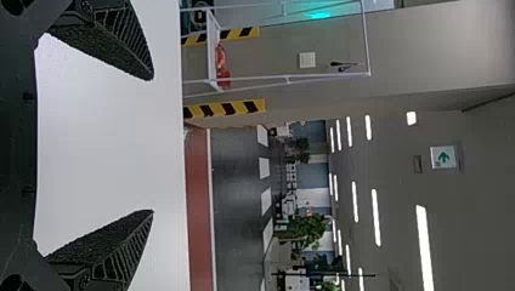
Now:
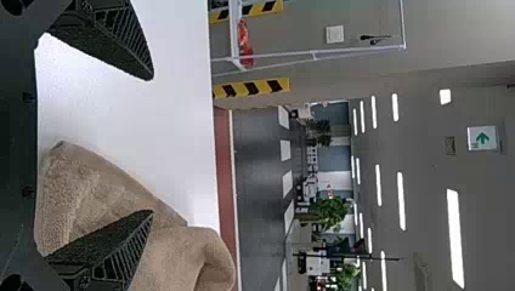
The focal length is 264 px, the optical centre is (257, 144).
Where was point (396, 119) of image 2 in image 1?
[369, 138]
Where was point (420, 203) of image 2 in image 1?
[393, 219]
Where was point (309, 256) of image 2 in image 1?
[288, 275]
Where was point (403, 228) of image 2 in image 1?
[379, 244]
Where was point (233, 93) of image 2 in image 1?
[211, 113]
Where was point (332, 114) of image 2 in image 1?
[310, 132]
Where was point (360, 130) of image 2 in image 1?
[336, 148]
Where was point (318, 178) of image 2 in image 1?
[297, 195]
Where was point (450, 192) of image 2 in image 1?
[418, 207]
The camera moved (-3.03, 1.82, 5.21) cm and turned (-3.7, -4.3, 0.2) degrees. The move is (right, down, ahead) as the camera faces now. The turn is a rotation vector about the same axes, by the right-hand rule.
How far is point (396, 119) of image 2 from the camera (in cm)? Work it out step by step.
In image 1: (369, 138)
Lens distortion: small
Corrected for the turn = (369, 138) rotated by (3.7, 4.3, -0.2) degrees = (394, 120)
Disparity in x = 394 - 396 = -2 px, too small to triangulate
Estimated depth: about 589.4 cm
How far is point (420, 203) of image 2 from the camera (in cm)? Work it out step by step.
In image 1: (393, 219)
Lens distortion: small
Corrected for the turn = (393, 219) rotated by (3.7, 4.3, -0.2) degrees = (417, 203)
Disparity in x = 417 - 420 = -3 px, too small to triangulate
Estimated depth: about 468.2 cm
